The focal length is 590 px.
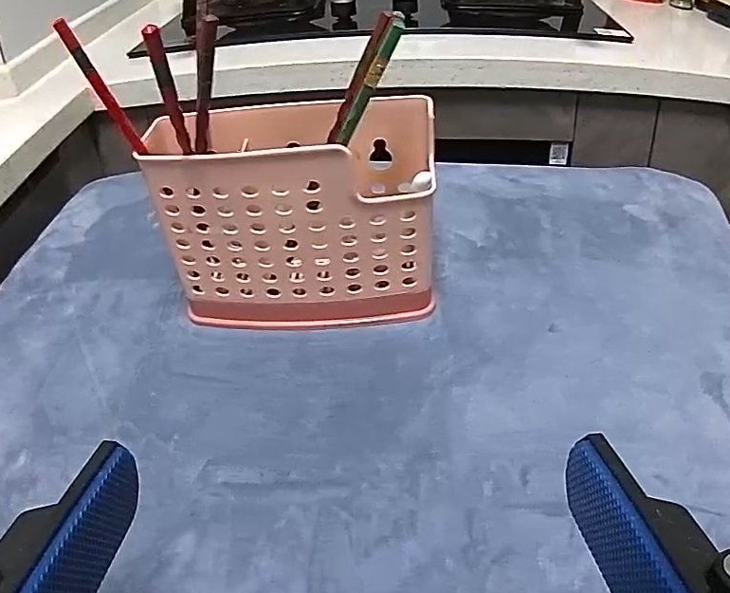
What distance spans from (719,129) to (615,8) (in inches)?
13.38

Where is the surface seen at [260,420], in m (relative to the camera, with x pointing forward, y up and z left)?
(0.366, -0.079, 0.067)

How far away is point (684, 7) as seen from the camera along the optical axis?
929 millimetres

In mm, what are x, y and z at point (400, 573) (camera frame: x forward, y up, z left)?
(285, -145, -19)

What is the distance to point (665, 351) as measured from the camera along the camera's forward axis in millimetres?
381

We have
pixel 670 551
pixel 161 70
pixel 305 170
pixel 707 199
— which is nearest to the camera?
pixel 670 551

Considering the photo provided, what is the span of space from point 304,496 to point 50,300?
0.995 feet

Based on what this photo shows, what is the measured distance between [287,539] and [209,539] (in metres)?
0.045

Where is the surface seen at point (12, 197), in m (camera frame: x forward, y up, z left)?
(0.599, 0.116, 0.415)

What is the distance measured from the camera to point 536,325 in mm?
410

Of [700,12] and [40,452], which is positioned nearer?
[40,452]

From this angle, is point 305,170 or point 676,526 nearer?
point 676,526

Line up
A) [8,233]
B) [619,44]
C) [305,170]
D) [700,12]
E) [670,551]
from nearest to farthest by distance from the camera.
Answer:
[670,551], [305,170], [8,233], [619,44], [700,12]

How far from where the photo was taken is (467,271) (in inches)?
18.01

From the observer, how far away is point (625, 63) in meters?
0.669

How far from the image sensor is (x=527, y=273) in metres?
0.453

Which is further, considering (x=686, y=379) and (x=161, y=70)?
(x=686, y=379)

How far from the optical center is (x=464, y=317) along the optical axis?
16.61 inches

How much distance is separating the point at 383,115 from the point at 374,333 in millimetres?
151

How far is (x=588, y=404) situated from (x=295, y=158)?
23.7 centimetres

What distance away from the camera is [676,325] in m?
0.398

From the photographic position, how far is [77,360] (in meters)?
0.414

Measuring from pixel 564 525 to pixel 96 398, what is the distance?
1.048ft
